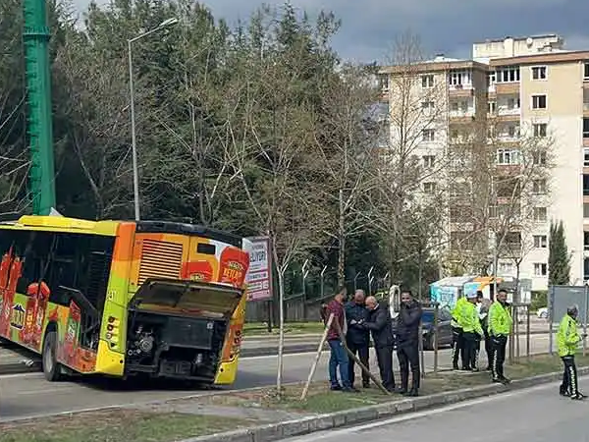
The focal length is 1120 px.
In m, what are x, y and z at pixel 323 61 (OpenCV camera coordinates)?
(1.39, -7.65, 54.04)

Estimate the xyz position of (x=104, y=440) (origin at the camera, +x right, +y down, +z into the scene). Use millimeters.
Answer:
(-2130, 2460, 12553)

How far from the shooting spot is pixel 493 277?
38.7 m

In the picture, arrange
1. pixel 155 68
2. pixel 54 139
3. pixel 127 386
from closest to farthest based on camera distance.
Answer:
pixel 127 386, pixel 54 139, pixel 155 68

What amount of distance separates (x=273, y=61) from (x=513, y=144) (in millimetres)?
13816

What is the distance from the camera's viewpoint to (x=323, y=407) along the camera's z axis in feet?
55.6

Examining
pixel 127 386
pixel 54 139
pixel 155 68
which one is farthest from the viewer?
pixel 155 68

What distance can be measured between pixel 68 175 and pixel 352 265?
1931 cm

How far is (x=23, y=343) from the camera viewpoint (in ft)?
73.5

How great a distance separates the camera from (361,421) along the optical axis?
16.9 metres

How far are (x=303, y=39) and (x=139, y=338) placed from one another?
36522 mm

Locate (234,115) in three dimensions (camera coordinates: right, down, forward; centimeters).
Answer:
(-262, -458, 4885)

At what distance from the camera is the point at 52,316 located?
20.9 metres

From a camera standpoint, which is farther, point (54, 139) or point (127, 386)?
point (54, 139)

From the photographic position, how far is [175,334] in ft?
64.7

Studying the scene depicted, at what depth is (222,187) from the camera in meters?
50.0

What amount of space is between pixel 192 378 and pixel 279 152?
97.8ft

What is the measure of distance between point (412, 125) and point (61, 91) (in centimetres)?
1706

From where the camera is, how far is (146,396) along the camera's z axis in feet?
62.7

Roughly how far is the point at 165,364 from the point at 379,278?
39.2m

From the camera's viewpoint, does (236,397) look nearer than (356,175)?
Yes

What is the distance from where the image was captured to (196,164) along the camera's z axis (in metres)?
50.1
